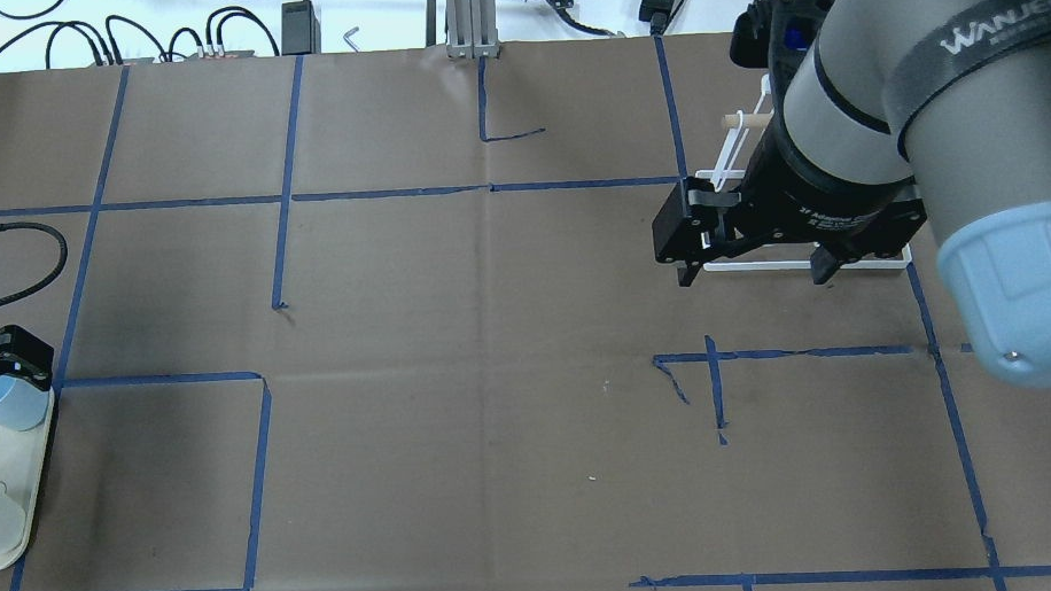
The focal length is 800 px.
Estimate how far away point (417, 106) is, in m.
1.04
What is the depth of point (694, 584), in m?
0.78
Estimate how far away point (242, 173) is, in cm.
101.3
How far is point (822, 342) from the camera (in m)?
0.87
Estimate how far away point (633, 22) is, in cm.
118.8
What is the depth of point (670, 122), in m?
1.00
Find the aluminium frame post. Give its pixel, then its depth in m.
(473, 32), 1.031 m
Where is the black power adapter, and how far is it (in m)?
(301, 30), 1.202 m
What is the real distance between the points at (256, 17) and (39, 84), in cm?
32.4
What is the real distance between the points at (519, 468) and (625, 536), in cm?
12.7
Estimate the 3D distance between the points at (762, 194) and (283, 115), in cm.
77.5
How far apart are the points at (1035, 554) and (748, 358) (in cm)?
32.4
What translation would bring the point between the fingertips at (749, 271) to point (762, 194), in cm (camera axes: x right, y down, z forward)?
-3.8, -2.4, -12.7
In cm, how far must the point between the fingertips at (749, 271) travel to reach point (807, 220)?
13.6
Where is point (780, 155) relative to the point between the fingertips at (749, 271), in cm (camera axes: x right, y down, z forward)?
-3.9, -3.7, -15.4
